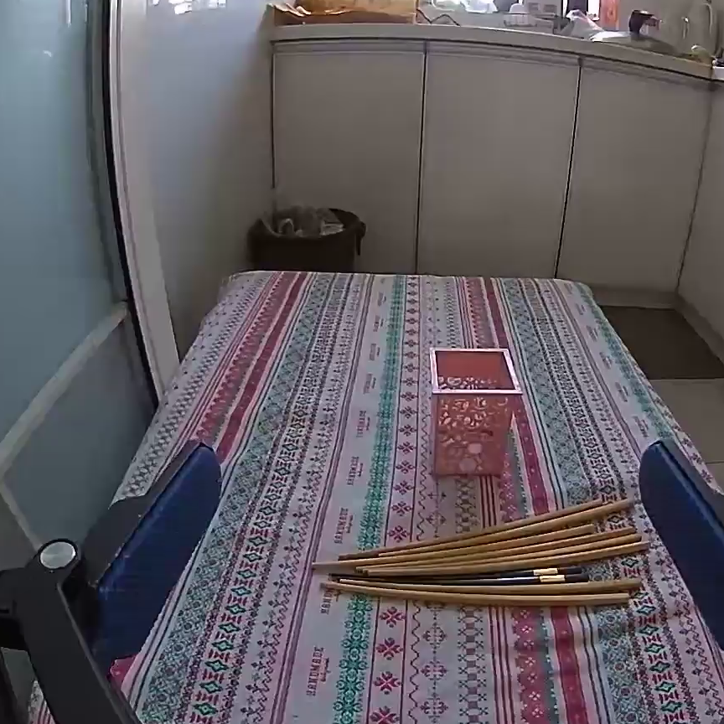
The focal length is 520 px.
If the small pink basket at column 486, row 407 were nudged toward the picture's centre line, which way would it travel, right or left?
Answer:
left
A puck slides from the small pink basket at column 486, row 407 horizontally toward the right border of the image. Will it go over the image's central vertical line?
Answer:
no
